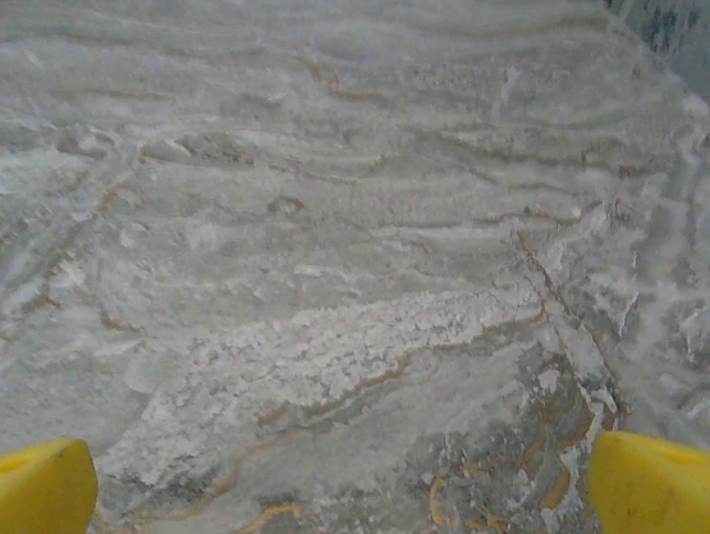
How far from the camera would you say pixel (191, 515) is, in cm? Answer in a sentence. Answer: Pixel (191, 515) appears at a camera distance of 13.2 centimeters.
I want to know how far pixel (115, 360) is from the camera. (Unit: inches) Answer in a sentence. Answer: Pixel (115, 360) appears at a camera distance of 6.3 inches.
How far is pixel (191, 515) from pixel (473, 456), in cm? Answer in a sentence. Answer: Pixel (473, 456) lies at a distance from pixel (191, 515) of about 8.2 centimeters.
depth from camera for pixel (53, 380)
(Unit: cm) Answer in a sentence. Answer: From the viewpoint of this photo, pixel (53, 380) is 15.4 centimeters away.
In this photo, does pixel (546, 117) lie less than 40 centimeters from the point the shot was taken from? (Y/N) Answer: Y
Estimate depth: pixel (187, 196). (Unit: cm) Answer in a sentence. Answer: Along the camera's viewing axis, pixel (187, 196) is 21.1 centimeters out.
